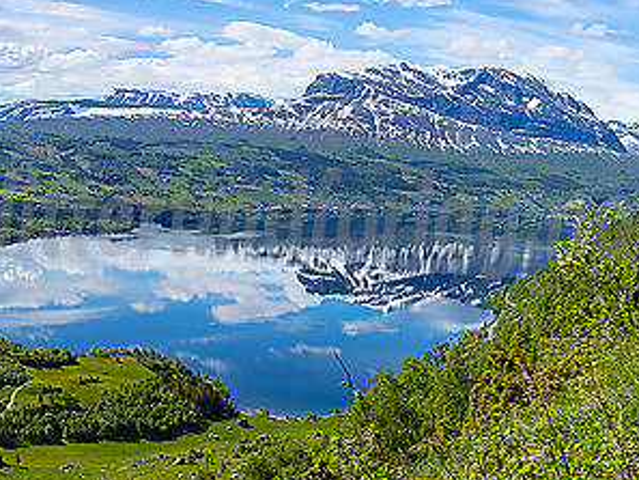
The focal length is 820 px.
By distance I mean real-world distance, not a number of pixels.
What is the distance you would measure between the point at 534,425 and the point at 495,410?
66.7 inches

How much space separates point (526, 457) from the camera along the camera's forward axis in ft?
21.2

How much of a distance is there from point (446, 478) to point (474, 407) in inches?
61.1

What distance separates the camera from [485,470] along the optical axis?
6.67 meters

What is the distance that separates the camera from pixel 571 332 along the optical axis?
16062 millimetres

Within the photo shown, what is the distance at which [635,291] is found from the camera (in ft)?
55.8

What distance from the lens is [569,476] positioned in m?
5.70

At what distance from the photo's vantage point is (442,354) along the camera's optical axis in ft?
93.9

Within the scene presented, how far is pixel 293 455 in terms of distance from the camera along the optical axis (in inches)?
1518

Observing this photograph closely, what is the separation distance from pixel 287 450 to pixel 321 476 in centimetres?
2992

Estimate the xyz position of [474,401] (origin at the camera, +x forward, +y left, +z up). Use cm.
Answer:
(1008, -188, -195)

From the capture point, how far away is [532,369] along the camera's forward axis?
11873mm

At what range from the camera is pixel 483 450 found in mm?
6818

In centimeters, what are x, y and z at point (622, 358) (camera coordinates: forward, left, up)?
(1151, -418, -162)

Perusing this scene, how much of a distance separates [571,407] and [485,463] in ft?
9.39

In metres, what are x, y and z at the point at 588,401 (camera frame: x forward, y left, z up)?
(8.57, -2.76, -1.65)
